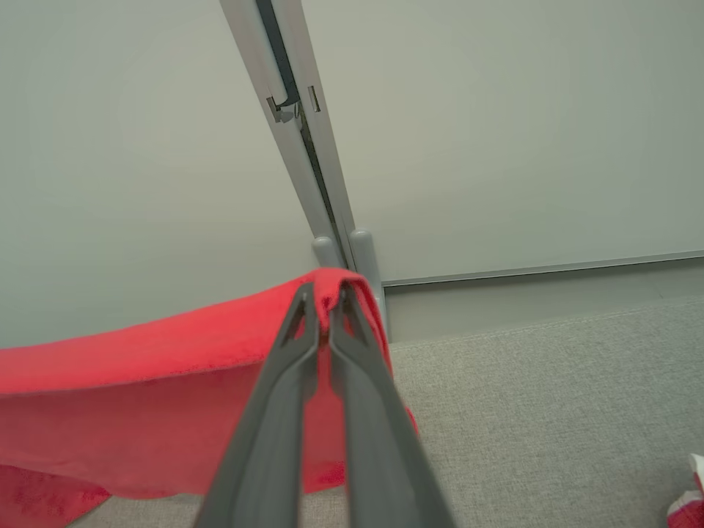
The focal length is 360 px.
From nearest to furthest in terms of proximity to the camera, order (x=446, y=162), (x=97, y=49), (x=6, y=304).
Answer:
(x=97, y=49) < (x=446, y=162) < (x=6, y=304)

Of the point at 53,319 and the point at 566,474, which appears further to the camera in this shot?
the point at 53,319

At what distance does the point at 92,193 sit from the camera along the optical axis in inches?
21.12

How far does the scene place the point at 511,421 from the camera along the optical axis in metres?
0.311

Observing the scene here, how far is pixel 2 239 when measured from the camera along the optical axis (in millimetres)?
581

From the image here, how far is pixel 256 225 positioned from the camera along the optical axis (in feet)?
2.063

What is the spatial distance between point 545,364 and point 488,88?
1.135 feet

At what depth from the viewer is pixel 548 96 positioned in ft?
1.631

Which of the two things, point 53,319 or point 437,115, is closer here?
point 437,115

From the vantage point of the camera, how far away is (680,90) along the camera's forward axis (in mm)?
496

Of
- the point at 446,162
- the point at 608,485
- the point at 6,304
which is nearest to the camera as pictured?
the point at 608,485

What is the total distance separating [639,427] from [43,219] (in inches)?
32.35

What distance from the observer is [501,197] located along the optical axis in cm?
62.4

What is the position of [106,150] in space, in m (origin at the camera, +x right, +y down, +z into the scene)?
(-0.357, -0.166, 0.488)

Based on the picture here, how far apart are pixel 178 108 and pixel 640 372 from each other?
1.894ft

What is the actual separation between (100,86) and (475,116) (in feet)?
1.633

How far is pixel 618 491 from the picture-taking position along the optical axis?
0.883 feet

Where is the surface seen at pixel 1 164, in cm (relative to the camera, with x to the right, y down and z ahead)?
(-52.9, -15.1, 47.8)

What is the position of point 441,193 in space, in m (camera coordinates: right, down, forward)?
(0.143, -0.114, 0.611)

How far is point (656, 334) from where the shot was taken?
1.151 feet

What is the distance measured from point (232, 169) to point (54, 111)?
248 mm

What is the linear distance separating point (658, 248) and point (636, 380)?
0.538 metres
